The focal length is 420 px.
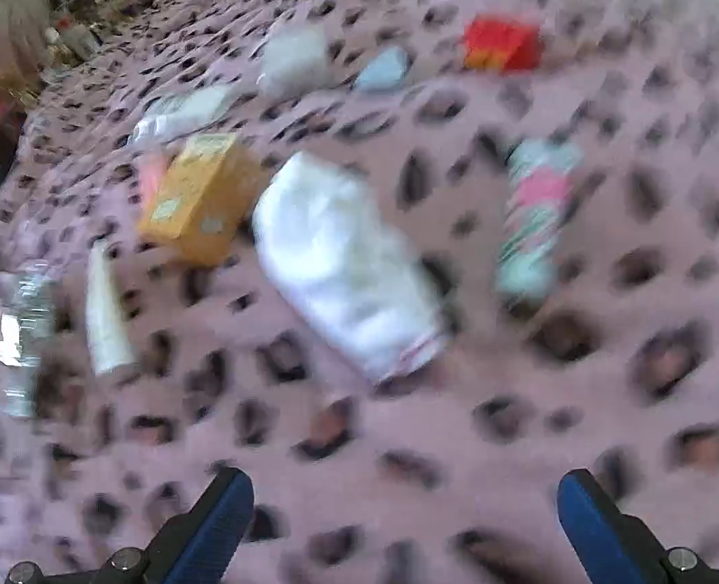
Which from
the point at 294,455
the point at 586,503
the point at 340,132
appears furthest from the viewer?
the point at 340,132

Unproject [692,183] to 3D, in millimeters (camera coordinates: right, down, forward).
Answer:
(203, -78, 194)

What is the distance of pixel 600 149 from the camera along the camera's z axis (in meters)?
0.22

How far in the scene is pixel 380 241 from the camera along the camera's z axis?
0.19 m

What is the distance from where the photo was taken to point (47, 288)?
12.53 inches

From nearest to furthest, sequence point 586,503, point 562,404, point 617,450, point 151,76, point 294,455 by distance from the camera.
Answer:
1. point 586,503
2. point 617,450
3. point 562,404
4. point 294,455
5. point 151,76

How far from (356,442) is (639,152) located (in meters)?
0.24

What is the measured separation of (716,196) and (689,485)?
0.585 ft

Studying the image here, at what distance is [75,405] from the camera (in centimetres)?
26.1

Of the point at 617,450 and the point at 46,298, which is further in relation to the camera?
the point at 46,298

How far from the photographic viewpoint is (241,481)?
0.331 feet

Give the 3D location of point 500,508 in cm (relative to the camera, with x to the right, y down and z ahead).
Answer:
(5.9, 9.2, 15.3)

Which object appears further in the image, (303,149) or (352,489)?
(303,149)

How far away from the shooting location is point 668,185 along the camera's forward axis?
0.20 m

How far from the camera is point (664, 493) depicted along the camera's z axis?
0.426 ft

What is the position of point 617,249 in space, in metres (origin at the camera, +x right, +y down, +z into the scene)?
(0.136, -0.027, 0.193)

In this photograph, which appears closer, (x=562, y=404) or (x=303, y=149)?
(x=562, y=404)

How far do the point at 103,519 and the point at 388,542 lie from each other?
19.0 cm

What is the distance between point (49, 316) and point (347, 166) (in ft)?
0.96

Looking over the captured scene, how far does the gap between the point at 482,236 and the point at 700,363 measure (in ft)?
0.45

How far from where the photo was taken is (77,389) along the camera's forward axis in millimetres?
266

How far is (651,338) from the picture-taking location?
16.9 centimetres

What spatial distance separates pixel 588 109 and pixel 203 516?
303 mm
